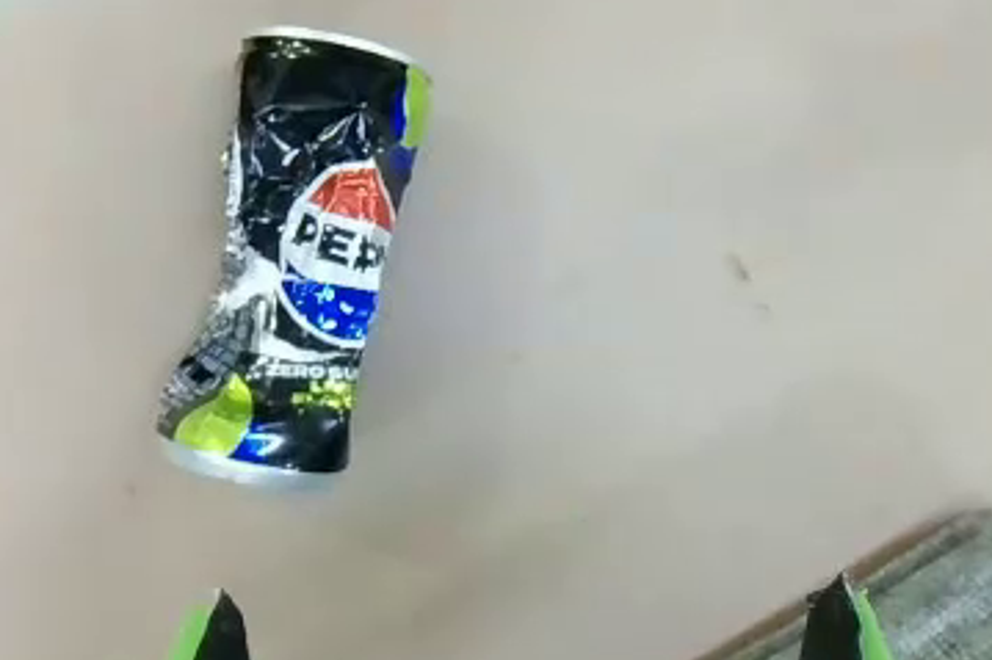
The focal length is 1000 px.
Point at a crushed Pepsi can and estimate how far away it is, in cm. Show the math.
Pixel: (294, 294)
Edge pixels: (243, 479), (347, 36)
Size in pixels = √((347 − 243)² + (479 − 36)²) = 455 px
Actual size ≈ 11.0 cm
Depth = focal length × actual size ÷ size in pixels = 1000 × 11.0 ÷ 455 = 24.2 cm
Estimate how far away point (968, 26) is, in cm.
29.4
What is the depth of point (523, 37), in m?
0.28
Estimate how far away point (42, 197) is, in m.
0.28
